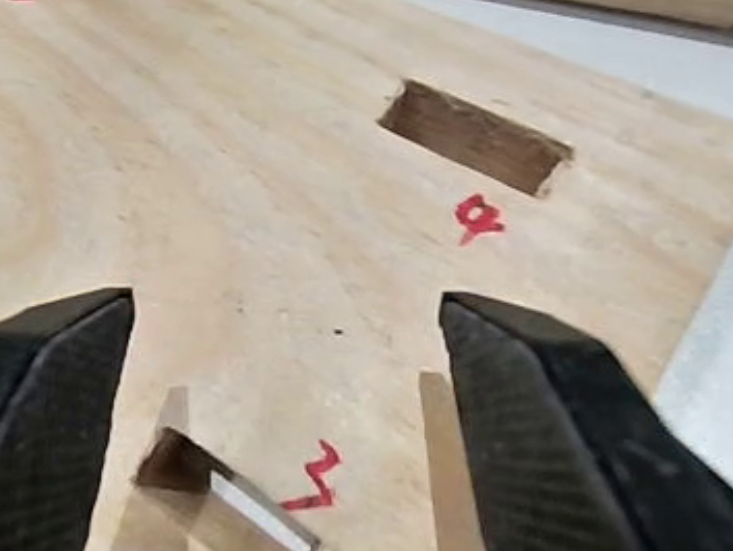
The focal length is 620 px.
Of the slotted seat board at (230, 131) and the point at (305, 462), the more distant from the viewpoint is the slotted seat board at (230, 131).
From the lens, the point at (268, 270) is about 13.1 centimeters away.
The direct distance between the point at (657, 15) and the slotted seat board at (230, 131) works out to 11.9 centimeters.
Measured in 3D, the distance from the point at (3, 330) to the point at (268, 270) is 6.5 centimeters.
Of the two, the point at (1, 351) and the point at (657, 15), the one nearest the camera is the point at (1, 351).
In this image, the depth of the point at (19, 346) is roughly 6.7 centimeters.
